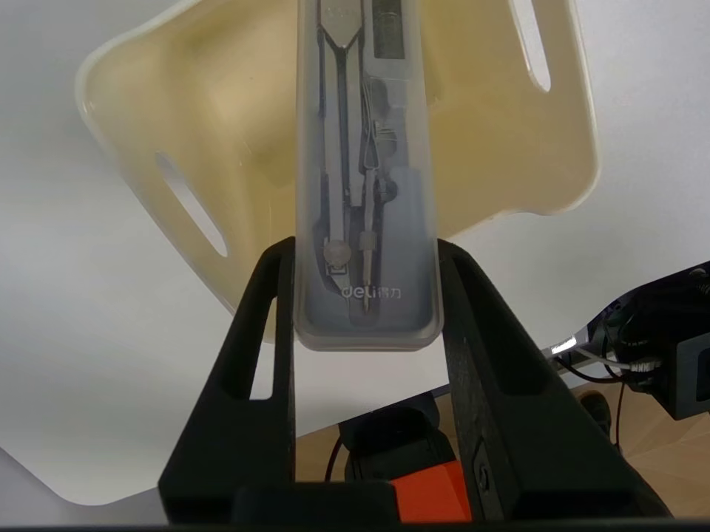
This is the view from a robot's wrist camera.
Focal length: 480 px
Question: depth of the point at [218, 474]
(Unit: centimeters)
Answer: 6.7 centimeters

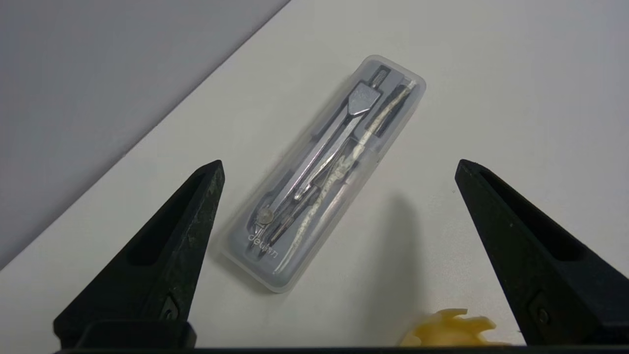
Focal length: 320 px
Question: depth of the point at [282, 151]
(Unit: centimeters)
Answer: 17.6 centimeters

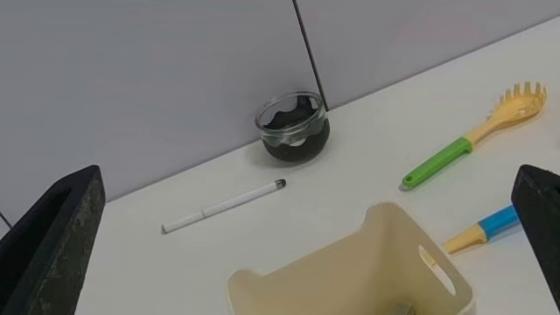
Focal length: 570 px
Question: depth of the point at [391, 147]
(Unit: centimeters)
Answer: 60.1 centimeters

